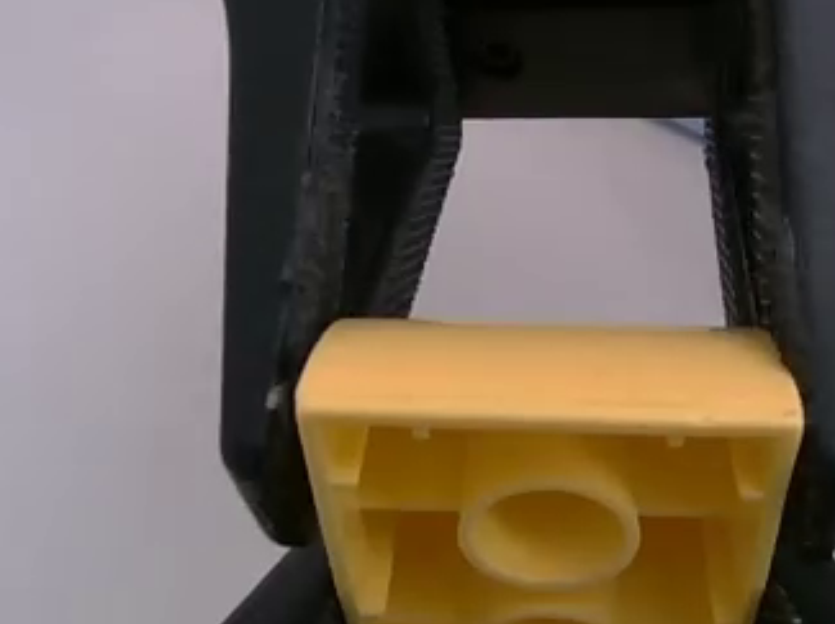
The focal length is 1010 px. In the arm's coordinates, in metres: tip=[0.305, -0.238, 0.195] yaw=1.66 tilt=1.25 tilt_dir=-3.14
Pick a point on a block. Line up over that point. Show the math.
Block: at (551, 548)
Where the gripper would land: (551, 550)
Gap right in the image: about -0.005 m
Gap up in the image: about -0.009 m
Image right, in the arm's axes = (cos(yaw), sin(yaw)) = (cos(1.66), sin(1.66)) = (-0.089, 0.996)
Image up, in the arm's axes = (-sin(yaw), cos(yaw)) = (-0.996, -0.089)
Move = gap right * image right + gap up * image up = -0.005 * (-0.089, 0.996) + (-0.009) * (-0.996, -0.089) = (0.009, -0.004) m
Goal = tip + move = (0.305, -0.238) + (0.009, -0.004) = (0.314, -0.242) m
Distance to move = sqrt(0.009^2 + (-0.004)^2) = 0.010 m
Lined up before moving (within 0.02 m)? 0.010 < 0.02, so yes
